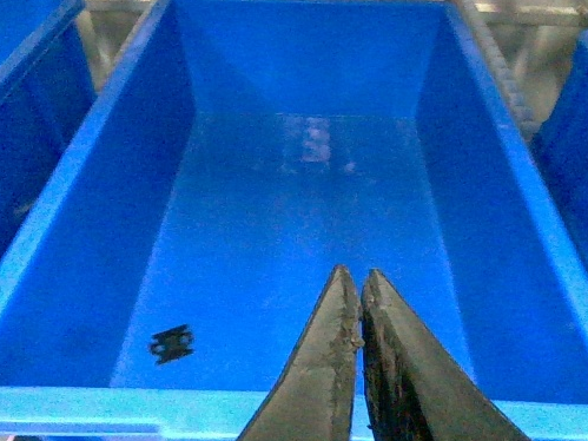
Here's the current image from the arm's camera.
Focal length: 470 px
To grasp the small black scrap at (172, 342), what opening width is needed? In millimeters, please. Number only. 27
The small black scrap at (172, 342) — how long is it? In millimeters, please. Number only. 38
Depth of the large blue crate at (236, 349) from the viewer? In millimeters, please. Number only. 406
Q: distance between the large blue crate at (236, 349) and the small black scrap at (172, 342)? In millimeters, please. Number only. 56
